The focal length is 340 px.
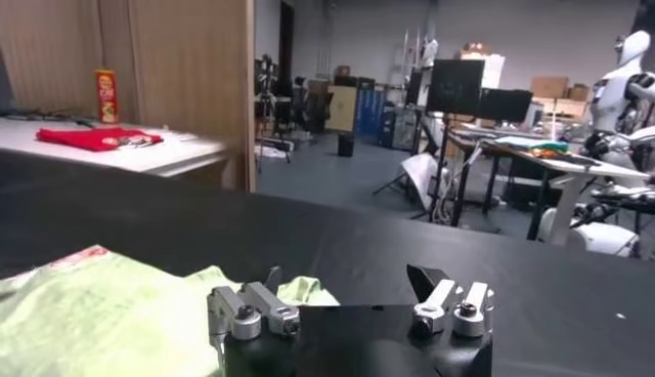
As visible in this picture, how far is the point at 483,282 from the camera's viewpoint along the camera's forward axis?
1.377 ft

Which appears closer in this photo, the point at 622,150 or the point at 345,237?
the point at 345,237

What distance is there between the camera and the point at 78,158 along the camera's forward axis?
0.816 meters

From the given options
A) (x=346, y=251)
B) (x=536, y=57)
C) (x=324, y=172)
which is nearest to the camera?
(x=346, y=251)

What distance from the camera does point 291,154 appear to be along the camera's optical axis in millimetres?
5041

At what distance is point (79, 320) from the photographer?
0.257 m

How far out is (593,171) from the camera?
125.3 centimetres

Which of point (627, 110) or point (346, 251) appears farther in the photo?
point (627, 110)

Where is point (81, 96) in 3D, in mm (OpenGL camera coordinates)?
(-1306, 514, -1754)

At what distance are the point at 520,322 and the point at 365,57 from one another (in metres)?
7.913

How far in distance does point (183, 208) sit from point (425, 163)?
3.060 m

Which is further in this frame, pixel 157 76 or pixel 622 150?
pixel 622 150

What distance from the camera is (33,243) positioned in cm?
41.0

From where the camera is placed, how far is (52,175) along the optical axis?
0.664 metres

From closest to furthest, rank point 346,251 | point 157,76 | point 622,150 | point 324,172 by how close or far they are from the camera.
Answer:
1. point 346,251
2. point 157,76
3. point 622,150
4. point 324,172

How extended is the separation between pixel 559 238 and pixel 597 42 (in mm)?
7163

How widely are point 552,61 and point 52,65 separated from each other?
313.24 inches

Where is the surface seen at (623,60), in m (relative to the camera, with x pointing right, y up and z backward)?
(1.892, 0.859, -2.147)

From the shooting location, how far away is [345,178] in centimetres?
399.2

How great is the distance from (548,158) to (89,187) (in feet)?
5.340

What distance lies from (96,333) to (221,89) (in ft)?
4.602

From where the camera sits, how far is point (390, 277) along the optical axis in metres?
0.413

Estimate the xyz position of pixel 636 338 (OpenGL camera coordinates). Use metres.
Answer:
(0.312, -0.146, -0.340)
